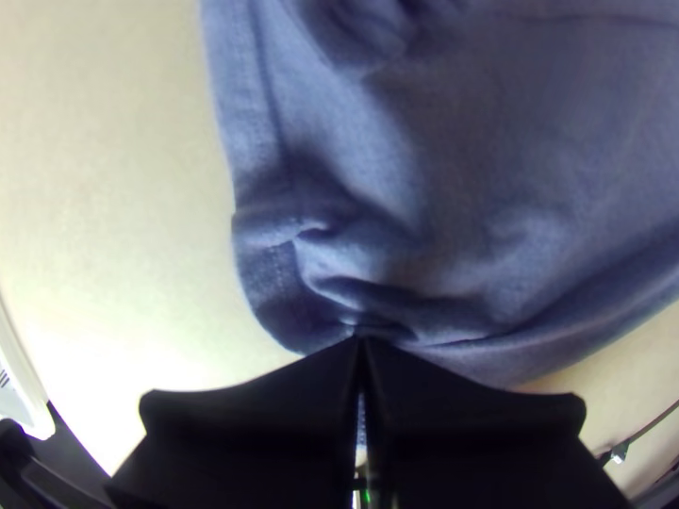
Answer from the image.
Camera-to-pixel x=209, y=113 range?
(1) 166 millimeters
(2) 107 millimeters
2
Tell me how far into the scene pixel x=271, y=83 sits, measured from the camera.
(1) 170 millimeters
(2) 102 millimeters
2
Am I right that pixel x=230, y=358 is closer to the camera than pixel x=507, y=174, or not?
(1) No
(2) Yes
1
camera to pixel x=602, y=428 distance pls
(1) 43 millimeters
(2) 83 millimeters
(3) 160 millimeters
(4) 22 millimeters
3
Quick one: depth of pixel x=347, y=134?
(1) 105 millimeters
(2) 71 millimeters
1
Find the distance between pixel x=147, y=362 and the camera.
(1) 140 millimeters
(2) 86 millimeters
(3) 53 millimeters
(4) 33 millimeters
1
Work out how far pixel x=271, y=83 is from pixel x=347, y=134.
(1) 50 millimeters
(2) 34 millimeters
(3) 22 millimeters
2
